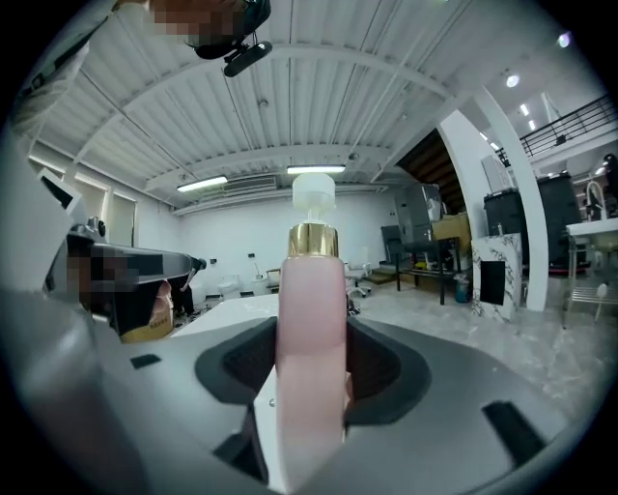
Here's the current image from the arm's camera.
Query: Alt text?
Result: Pink bottle held in a gripper
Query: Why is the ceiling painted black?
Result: The ceiling is actually white.
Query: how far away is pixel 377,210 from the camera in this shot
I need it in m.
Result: 4.42 m or so.
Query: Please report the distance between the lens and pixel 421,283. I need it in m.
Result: It's about 2.40 m away.
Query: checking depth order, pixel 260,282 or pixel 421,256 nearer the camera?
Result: Pixel 421,256 is closer.
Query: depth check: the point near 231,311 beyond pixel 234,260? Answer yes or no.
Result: No
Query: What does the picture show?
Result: A fisheye view of a gripper holding a pink bottle with a gold collar in a bright, white-walled room with a beamed ceiling.
